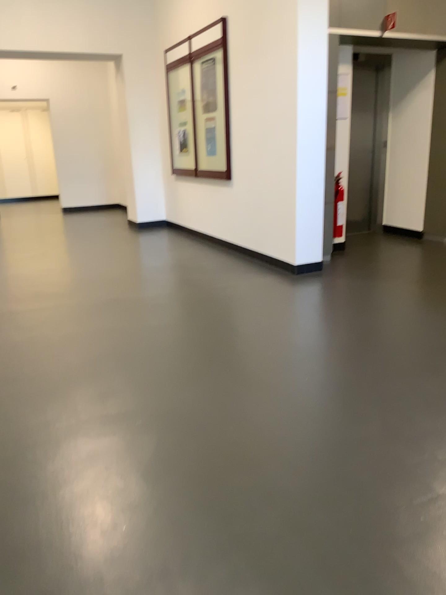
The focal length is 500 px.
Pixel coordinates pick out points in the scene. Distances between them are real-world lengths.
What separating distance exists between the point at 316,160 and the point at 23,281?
293 centimetres

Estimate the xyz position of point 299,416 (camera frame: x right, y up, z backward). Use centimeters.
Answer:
(35, -56, -222)

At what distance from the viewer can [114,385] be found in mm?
2568

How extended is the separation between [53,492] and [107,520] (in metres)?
0.27

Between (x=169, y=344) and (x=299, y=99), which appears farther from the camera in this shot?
(x=299, y=99)

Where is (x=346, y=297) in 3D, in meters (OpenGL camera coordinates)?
(0.97, -0.05, -3.87)

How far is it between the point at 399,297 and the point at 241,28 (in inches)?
115

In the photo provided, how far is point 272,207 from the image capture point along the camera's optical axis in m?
4.72

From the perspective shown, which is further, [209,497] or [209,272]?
[209,272]

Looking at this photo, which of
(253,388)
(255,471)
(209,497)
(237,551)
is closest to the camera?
(237,551)

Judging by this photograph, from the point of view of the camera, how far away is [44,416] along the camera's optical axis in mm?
2297

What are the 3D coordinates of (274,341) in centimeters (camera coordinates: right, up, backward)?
(32, -31, -308)

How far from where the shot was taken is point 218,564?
4.69ft

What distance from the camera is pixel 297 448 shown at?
1.97m

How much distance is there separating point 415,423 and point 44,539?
59.5 inches

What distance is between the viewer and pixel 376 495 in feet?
5.56

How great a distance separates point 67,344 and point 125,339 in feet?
1.20

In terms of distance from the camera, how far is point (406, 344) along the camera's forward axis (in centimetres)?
296

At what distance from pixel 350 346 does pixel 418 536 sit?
1.52 m

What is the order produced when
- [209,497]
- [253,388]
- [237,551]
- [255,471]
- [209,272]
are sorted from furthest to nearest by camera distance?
[209,272], [253,388], [255,471], [209,497], [237,551]

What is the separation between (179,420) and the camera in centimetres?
222

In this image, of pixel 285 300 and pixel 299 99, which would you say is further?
pixel 299 99

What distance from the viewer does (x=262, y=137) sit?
184 inches
